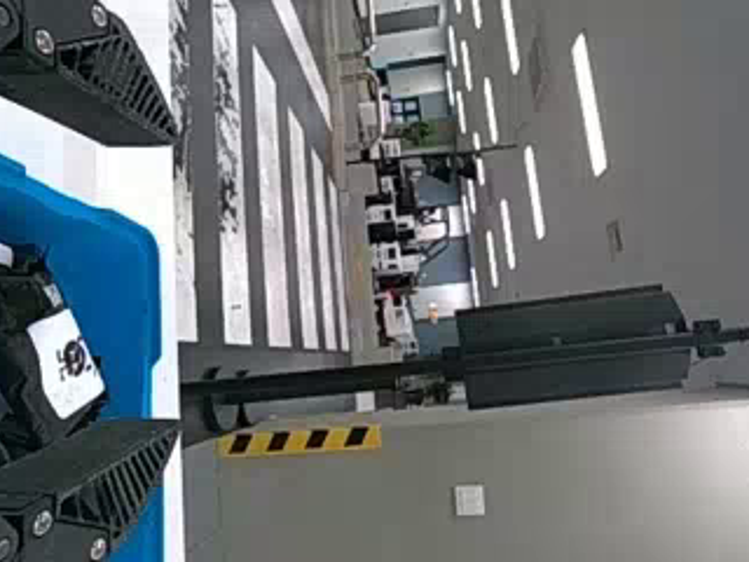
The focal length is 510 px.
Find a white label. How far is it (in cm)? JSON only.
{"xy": [69, 371], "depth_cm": 34.6}
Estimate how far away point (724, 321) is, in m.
2.83
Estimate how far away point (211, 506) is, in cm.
229.8
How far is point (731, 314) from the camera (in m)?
2.76
